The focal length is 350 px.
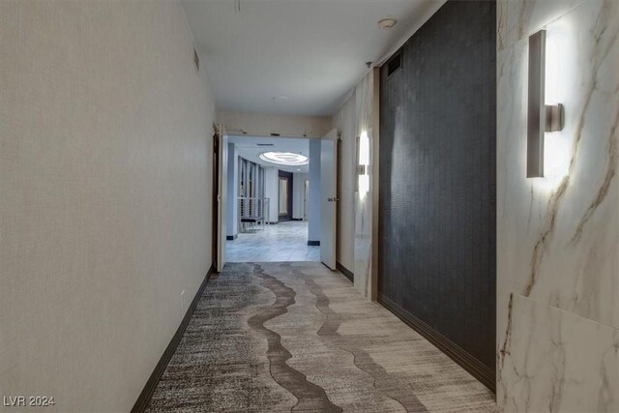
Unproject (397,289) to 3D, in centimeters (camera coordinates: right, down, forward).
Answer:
(86, 81, 336)

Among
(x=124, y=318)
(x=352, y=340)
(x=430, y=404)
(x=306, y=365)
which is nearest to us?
(x=124, y=318)

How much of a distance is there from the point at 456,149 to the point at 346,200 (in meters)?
2.84

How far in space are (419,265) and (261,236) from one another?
25.7 ft

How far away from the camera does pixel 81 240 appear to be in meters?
1.12

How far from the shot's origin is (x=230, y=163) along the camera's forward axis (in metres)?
9.29

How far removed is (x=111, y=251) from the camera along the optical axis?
136cm

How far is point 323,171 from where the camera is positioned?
610cm

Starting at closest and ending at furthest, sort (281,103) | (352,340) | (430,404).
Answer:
(430,404) < (352,340) < (281,103)

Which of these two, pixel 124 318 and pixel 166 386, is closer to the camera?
pixel 124 318

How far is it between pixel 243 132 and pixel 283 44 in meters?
2.99

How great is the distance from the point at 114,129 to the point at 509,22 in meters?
1.99

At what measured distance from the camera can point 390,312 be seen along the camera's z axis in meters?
3.45

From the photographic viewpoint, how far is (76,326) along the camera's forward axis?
1089mm

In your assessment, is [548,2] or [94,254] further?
[548,2]

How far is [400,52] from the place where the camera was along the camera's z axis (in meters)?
3.34

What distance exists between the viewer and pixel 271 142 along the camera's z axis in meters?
9.13

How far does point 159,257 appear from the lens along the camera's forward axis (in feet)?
6.81

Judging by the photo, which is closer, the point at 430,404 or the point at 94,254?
the point at 94,254

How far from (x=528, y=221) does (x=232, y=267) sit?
181 inches

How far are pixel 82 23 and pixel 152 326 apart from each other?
1.51m

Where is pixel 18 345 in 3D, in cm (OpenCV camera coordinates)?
(-68, 33, 81)

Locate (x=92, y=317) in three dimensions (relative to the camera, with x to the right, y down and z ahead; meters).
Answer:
(-0.75, 0.38, 1.19)
